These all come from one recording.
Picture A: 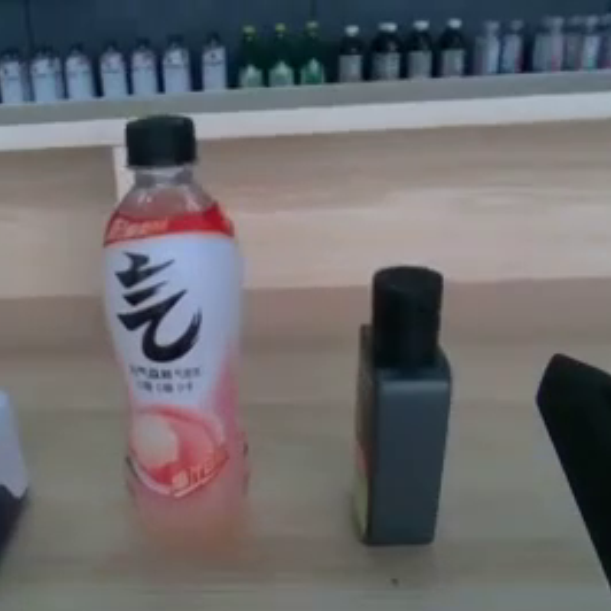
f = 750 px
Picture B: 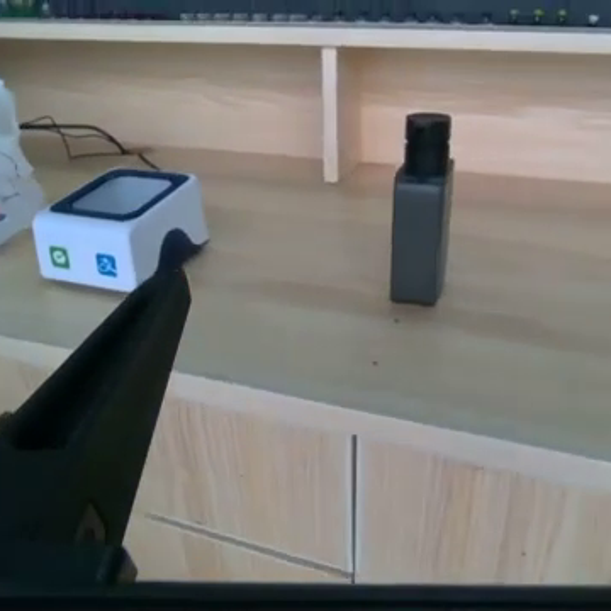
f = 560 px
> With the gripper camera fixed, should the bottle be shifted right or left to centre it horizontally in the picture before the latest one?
right
